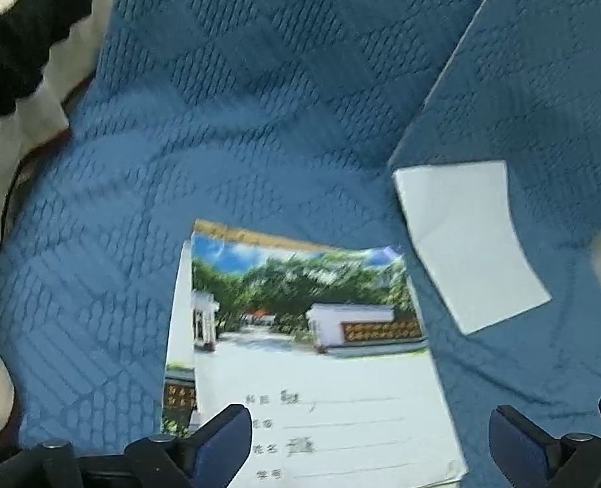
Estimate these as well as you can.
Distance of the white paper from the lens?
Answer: 550 mm.
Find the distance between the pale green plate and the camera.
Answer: I don't see a pale green plate.
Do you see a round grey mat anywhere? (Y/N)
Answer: N
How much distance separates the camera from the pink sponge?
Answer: There isn't a pink sponge in this view.
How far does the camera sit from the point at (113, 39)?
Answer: I'd estimate 476 mm.
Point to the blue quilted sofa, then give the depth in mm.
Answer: (257, 96), 541 mm
